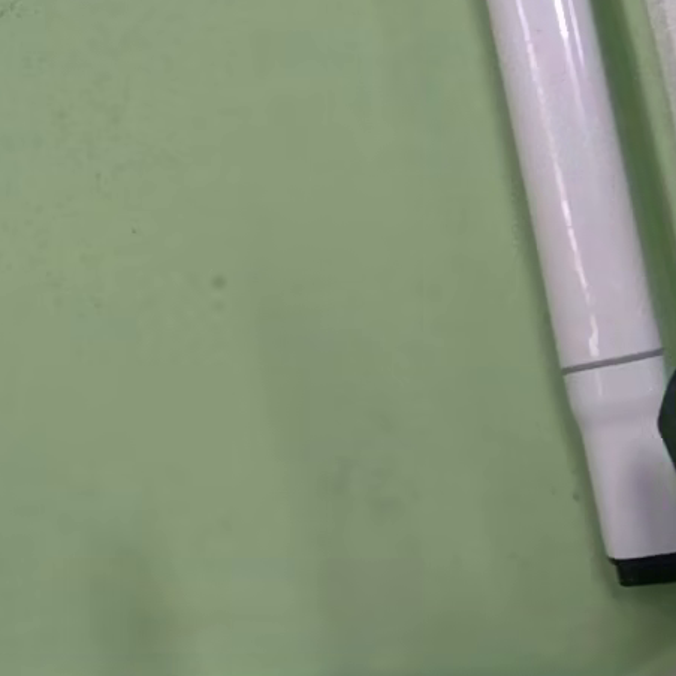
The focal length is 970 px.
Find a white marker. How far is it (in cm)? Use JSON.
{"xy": [575, 231], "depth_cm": 16.0}
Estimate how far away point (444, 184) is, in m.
0.174
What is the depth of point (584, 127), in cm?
15.8
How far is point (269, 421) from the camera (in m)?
0.193
